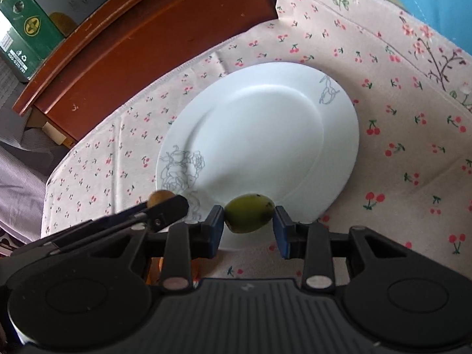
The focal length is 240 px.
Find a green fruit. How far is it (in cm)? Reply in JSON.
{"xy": [249, 212], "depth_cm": 13.6}
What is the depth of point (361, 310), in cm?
4.3
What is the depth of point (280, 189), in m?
0.195
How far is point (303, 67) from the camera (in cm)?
24.3
